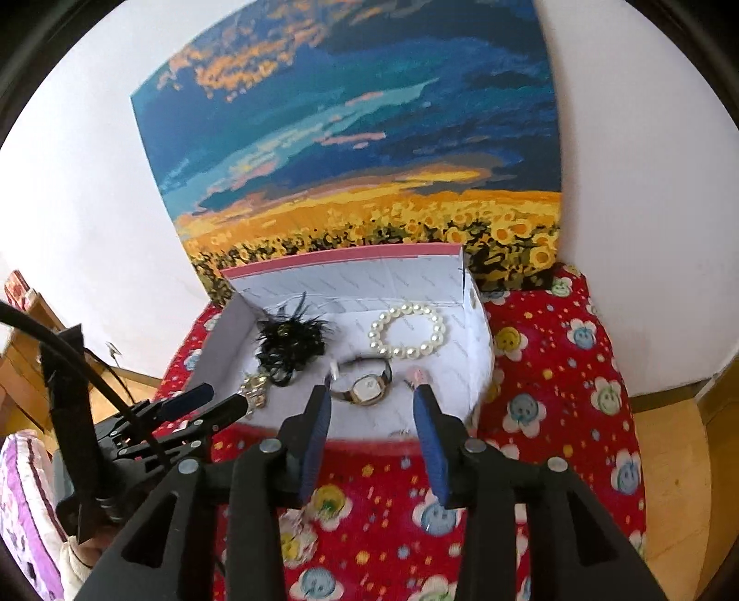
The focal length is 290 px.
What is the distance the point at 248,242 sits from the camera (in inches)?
12.87

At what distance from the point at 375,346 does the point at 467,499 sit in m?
0.218

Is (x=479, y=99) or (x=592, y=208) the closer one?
(x=479, y=99)

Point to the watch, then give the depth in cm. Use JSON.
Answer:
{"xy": [365, 386], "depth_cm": 25.3}

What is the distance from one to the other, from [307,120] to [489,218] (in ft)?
0.666

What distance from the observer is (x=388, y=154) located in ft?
0.759

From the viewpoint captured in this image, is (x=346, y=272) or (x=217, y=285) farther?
(x=217, y=285)

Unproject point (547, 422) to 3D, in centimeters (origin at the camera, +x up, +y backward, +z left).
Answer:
(-8.2, -18.7, -14.4)

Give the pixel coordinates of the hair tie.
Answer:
[291, 342]

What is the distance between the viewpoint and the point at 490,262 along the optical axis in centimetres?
28.2

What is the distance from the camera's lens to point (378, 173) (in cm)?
24.6

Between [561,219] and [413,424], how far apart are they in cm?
28.7

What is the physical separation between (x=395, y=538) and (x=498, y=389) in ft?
0.488

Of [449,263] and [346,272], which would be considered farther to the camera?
[346,272]

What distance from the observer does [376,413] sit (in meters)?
0.234

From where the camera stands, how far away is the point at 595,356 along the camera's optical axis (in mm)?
209

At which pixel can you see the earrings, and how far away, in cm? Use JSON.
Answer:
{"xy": [254, 389], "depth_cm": 27.6}

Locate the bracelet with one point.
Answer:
(407, 331)

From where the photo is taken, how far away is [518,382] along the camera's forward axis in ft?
0.722

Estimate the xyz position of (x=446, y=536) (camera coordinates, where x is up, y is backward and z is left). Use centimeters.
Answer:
(-15.3, -15.3, -5.4)

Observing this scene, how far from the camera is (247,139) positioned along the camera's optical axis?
23.8 centimetres
